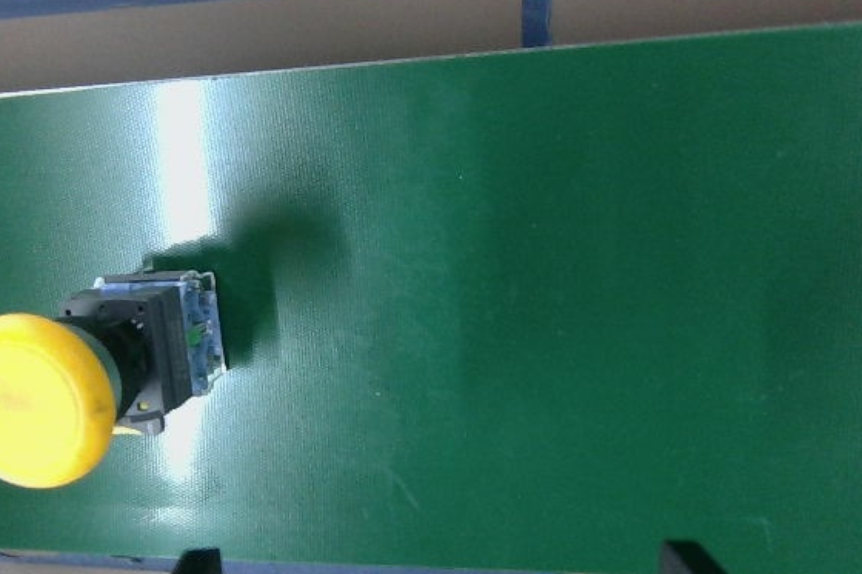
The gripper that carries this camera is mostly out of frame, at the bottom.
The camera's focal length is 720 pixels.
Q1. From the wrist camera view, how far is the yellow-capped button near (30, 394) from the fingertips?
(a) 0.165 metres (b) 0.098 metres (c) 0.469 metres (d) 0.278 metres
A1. (b) 0.098 metres

